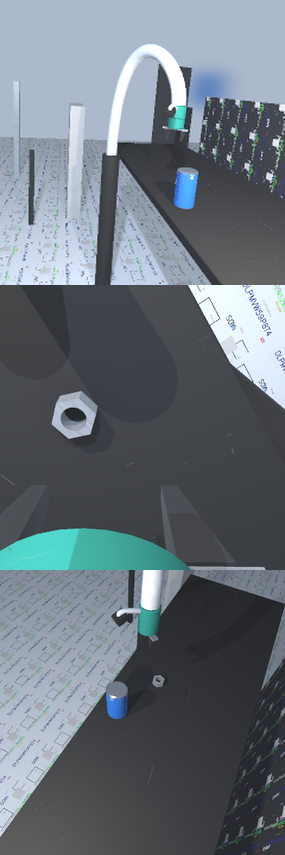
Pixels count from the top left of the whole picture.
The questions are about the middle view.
How far would my fingertips travel in a straight line to get to the nut?
1) 0.186 meters
2) 0.401 meters
3) 0.864 meters
4) 0.086 meters
Answer: 1
